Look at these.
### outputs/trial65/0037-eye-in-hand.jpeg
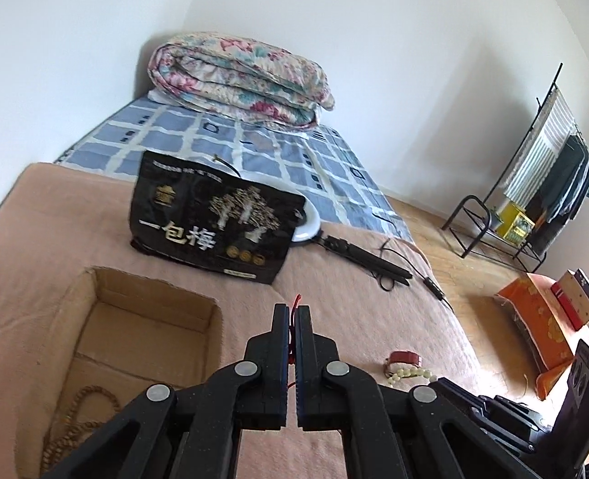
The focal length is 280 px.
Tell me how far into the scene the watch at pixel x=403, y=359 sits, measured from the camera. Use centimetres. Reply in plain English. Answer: Roughly 35.8 cm from the viewpoint.
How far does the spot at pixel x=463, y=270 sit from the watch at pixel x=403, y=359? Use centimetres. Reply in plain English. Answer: About 156.4 cm apart.
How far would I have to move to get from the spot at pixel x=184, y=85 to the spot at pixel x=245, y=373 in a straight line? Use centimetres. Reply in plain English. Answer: They're about 106.7 cm apart.
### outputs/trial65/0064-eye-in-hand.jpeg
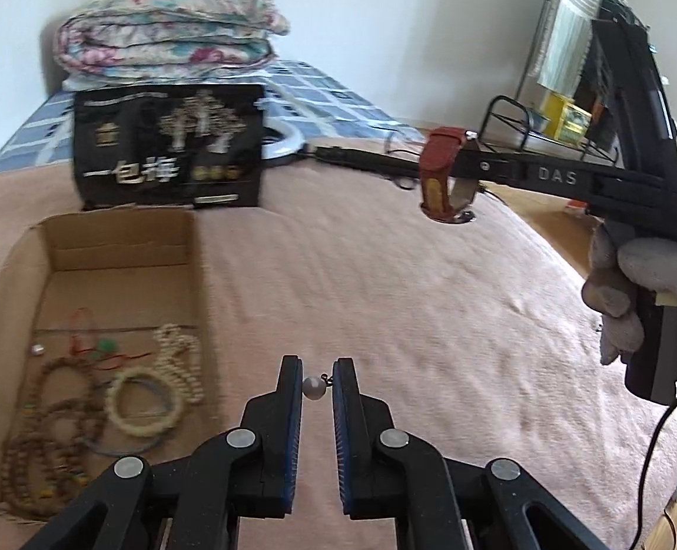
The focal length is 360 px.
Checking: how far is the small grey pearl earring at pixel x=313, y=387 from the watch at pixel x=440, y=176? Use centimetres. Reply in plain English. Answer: Somewhere around 12.6 cm.
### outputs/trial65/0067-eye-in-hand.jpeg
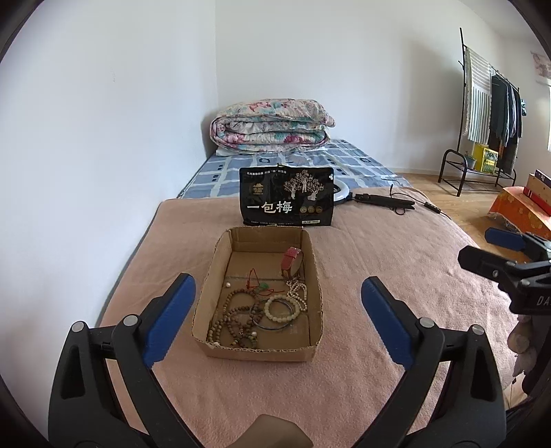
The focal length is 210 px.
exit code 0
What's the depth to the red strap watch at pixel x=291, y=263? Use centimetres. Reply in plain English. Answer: Roughly 35.6 cm from the viewpoint.
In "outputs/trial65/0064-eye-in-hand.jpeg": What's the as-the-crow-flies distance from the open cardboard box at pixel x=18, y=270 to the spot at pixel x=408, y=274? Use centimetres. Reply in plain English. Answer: It comes to 39.2 cm.
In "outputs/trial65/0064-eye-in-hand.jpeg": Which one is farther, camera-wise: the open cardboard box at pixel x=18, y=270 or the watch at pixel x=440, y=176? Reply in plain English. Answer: That's the open cardboard box.
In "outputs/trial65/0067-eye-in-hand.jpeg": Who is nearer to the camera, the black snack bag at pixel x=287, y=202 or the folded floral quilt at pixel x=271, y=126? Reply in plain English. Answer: I'd say the black snack bag.
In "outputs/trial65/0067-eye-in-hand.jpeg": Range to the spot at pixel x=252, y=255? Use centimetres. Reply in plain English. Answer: 44.9 cm or so.
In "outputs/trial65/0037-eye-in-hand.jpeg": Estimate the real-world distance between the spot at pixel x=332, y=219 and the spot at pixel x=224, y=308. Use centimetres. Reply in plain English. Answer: Close to 41.0 cm.
